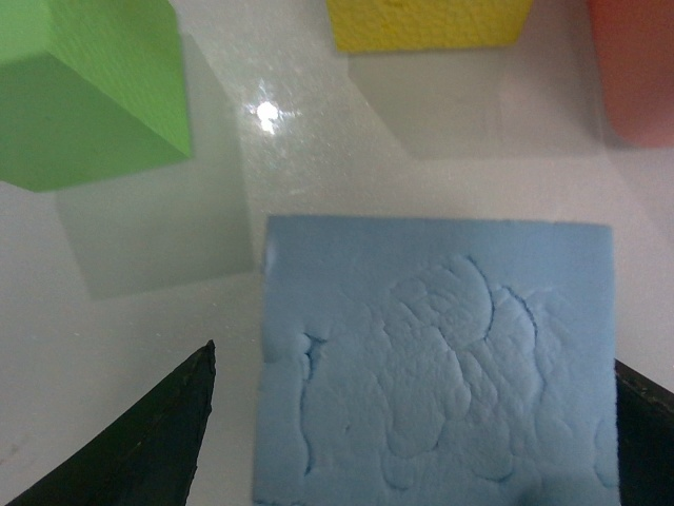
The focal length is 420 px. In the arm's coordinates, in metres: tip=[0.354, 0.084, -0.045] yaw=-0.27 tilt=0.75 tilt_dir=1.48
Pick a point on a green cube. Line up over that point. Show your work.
Green cube: at (95, 105)
Going straight down, the gripper lands at: (370, 352)
Offset right in the picture ≈ -0.074 m
Offset up in the picture ≈ 0.064 m
Picture right, in the arm's axes = (cos(yaw), sin(yaw)) = (cos(-0.27), sin(-0.27)) = (0.964, -0.267)
Picture up, in the arm's axes = (-sin(yaw), cos(yaw)) = (0.267, 0.964)
Move = offset right × picture right + offset up × picture up = -0.074 × (0.964, -0.267) + 0.064 × (0.267, 0.964) = (-0.054, 0.081) m
Goal = tip + move = (0.354, 0.084) + (-0.054, 0.081) = (0.300, 0.165) m
Distance to move = √((-0.054)² + 0.081²) = 0.097 m
Lined up before moving (within 0.02 m)? 0.097 ≥ 0.02, so no
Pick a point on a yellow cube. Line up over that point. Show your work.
Yellow cube: at (365, 25)
Going straight down, the gripper lands at: (370, 352)
Offset right in the picture ≈ -0.003 m
Offset up in the picture ≈ 0.103 m
Picture right, in the arm's axes = (cos(yaw), sin(yaw)) = (cos(-0.27), sin(-0.27)) = (0.964, -0.267)
Picture up, in the arm's axes = (-sin(yaw), cos(yaw)) = (0.267, 0.964)
Move = offset right × picture right + offset up × picture up = -0.003 × (0.964, -0.267) + 0.103 × (0.267, 0.964) = (0.025, 0.100) m
Goal = tip + move = (0.354, 0.084) + (0.025, 0.100) = (0.379, 0.184) m
Distance to move = √(0.025² + 0.100²) = 0.103 m
Lined up before moving (within 0.02 m)? 0.103 ≥ 0.02, so no
